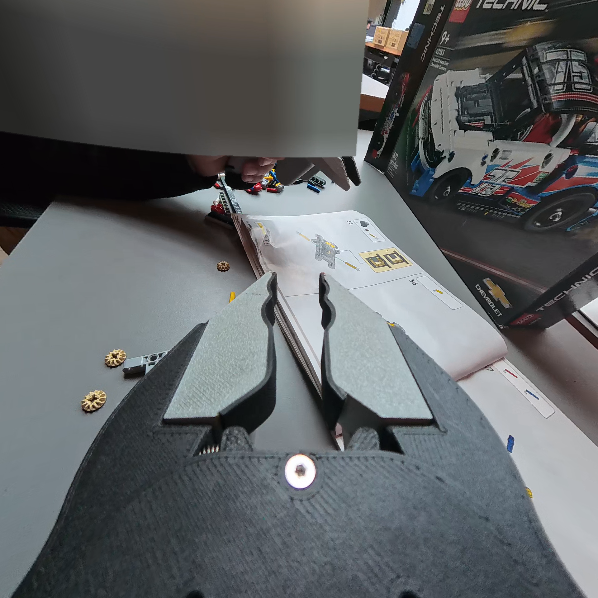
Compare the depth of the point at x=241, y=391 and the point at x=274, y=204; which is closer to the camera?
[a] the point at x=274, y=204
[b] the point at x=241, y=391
b
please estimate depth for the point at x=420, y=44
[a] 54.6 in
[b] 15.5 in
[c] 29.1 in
b
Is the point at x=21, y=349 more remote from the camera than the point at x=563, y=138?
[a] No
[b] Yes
a
